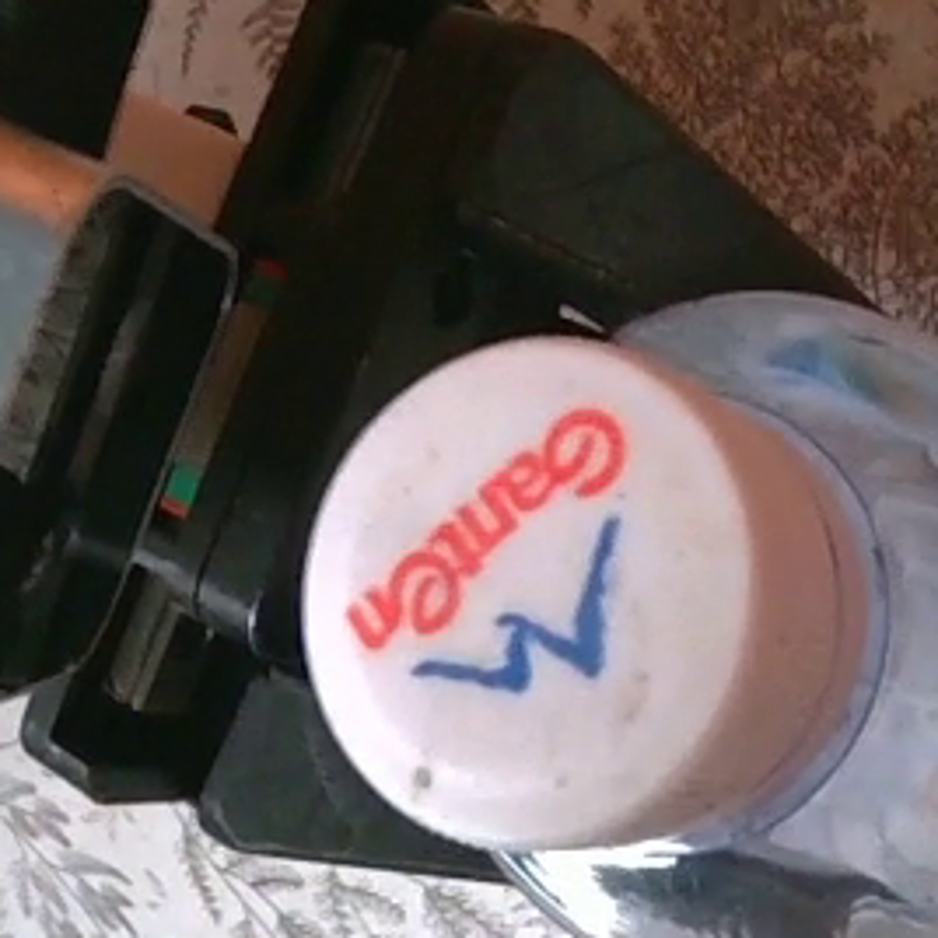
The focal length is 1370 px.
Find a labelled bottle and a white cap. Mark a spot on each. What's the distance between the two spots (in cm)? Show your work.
Labelled bottle: at (715, 617), depth ≈ 7.5 cm
White cap: at (582, 600), depth ≈ 7.8 cm
Difference across the image ≈ 0.7 cm
Depth difference = 7.8 − 7.5 = 0.3 cm
Total distance = √(difference across the image² + depth difference²) = √(0.7² + 0.3²) = 0.8 cm
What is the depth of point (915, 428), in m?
0.097
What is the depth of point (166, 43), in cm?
35.7
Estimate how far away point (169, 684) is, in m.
0.161
